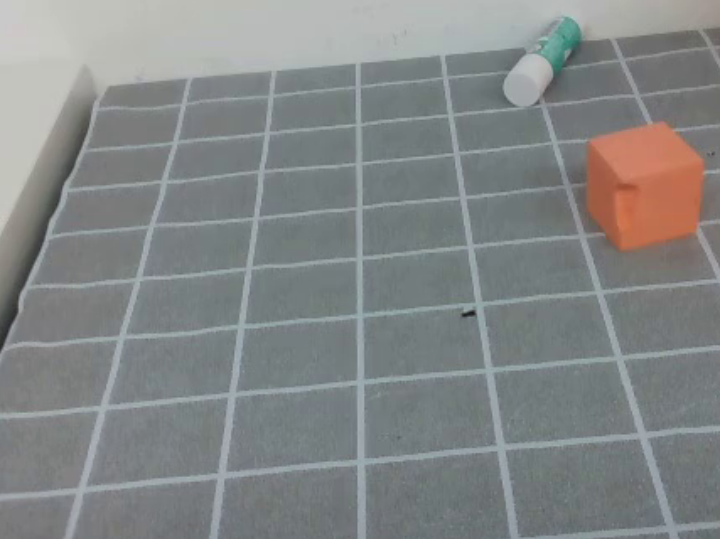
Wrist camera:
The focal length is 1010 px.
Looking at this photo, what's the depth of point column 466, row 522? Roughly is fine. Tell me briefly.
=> I'd estimate 33 centimeters.
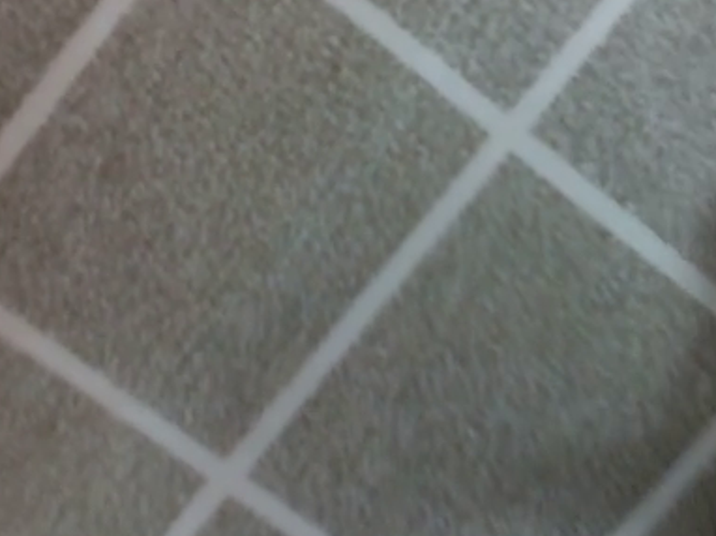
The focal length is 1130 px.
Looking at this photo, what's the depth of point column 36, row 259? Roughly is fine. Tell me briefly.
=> I'd estimate 13 centimeters.
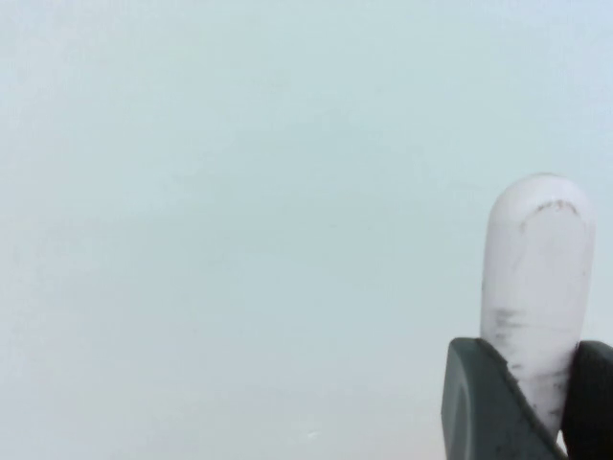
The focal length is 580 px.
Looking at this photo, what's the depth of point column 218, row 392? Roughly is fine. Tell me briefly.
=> I'd estimate 31 centimeters.
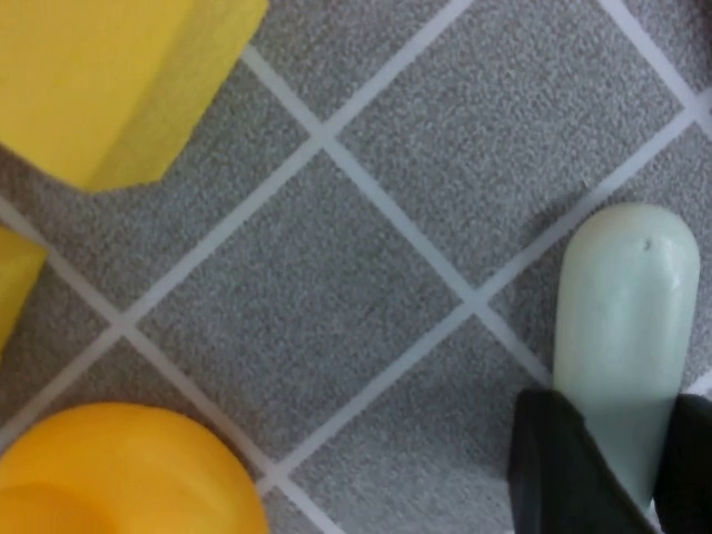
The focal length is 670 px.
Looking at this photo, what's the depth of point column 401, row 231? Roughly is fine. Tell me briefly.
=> I'd estimate 12 centimeters.
